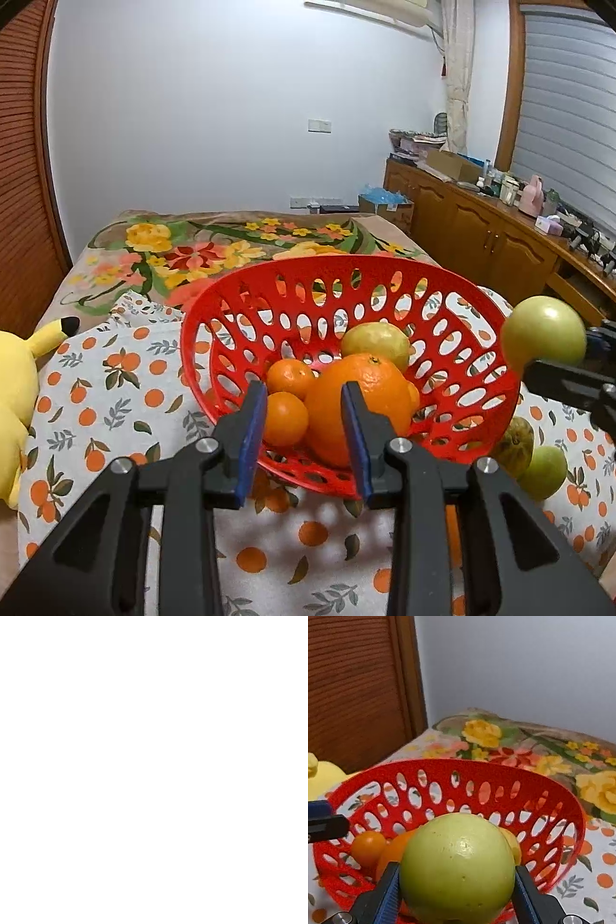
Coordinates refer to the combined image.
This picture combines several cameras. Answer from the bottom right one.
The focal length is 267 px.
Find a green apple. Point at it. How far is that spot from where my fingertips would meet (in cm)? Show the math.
Where the fingertips would meet: pixel (458, 873), depth ≈ 12.9 cm
Green apple: pixel (457, 872), depth ≈ 9.8 cm
Forward = object depth - fingertip depth = 9.8 - 12.9 = -3.1 cm
Right of the fingertips ≈ -0.1 cm
Down from the fingertips ≈ -0.9 cm
Straight-line distance = √(forward² + right² + down²) = √((-3.1)² + (-0.1)² + (-0.9)²) = 3.2 cm
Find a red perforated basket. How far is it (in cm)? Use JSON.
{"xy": [533, 795], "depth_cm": 28.2}
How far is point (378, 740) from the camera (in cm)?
121.3
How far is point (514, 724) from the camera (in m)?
1.348
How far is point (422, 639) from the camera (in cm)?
204.4
